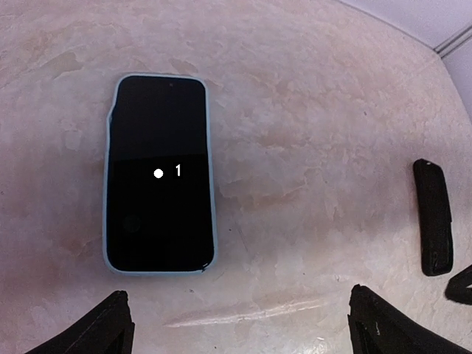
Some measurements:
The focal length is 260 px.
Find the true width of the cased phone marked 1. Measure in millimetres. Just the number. 75
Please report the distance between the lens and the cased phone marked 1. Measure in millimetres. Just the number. 172
